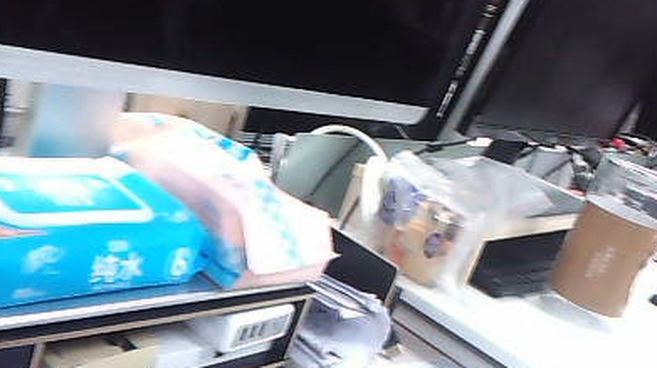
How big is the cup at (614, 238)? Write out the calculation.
Real span ≈ 18.3 cm
Edges: (584, 306), (647, 168)
Apparent span = √((647 − 584)² + (306 − 168)²) = 152 px
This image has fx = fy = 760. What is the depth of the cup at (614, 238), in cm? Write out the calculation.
Depth = focal length × real span / apparent span = 760 × 18.3 / 152 = 91.5 cm
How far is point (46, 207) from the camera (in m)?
0.47
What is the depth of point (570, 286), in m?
0.94
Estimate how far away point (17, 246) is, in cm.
42.1
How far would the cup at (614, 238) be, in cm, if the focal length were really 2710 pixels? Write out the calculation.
Depth = focal length × real span / apparent span = 2710 × 18.3 / 152 = 326.3 cm
